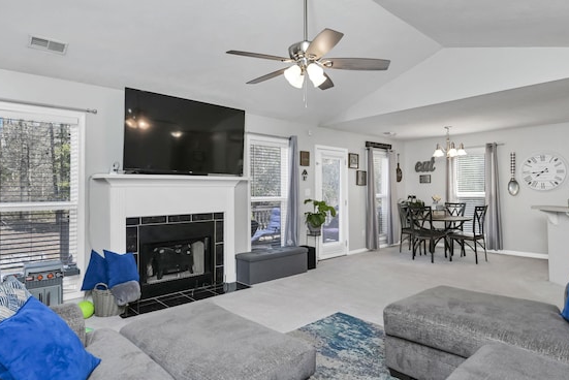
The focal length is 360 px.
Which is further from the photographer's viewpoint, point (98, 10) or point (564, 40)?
point (564, 40)

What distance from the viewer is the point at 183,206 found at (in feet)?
14.3

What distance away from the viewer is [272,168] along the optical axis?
224 inches

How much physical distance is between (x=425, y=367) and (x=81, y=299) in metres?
3.39

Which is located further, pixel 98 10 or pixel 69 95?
pixel 69 95

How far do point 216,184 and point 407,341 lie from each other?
122 inches

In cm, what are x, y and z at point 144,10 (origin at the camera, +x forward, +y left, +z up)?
(297, 117, 150)

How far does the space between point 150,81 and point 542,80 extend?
429cm

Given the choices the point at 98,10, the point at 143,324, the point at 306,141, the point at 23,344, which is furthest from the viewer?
the point at 306,141

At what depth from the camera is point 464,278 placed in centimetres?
497

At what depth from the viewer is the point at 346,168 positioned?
6855mm

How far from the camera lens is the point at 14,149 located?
3.48m

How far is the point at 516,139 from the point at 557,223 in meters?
2.58

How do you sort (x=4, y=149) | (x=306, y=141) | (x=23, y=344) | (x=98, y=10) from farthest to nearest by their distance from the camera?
(x=306, y=141) > (x=4, y=149) > (x=98, y=10) > (x=23, y=344)

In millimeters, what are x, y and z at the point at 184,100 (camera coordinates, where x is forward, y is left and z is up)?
(4229, 1187, 1058)

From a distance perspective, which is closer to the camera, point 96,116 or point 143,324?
point 143,324

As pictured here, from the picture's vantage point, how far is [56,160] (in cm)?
370

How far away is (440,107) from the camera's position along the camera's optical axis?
197 inches

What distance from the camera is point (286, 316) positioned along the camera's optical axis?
353 centimetres

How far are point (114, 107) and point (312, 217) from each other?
3241 mm

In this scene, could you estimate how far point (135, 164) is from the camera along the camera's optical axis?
12.7 feet

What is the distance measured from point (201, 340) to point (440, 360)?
1.40 metres

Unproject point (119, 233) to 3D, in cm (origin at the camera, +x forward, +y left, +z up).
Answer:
(381, 176, -47)
